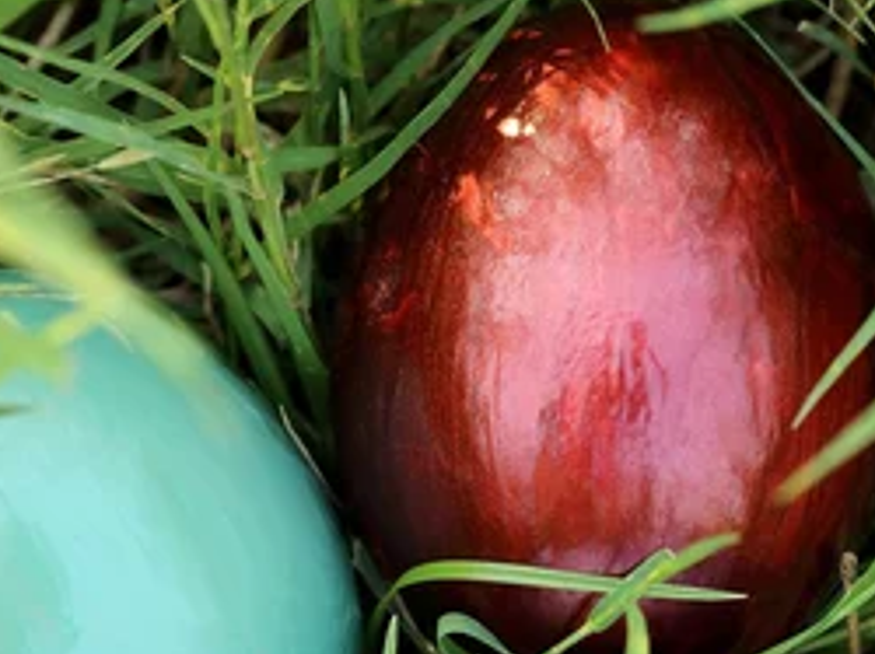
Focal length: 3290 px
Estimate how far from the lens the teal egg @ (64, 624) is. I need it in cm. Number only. 26.0
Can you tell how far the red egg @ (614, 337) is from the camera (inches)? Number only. 10.6
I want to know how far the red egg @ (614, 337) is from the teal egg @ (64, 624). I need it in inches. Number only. 1.9
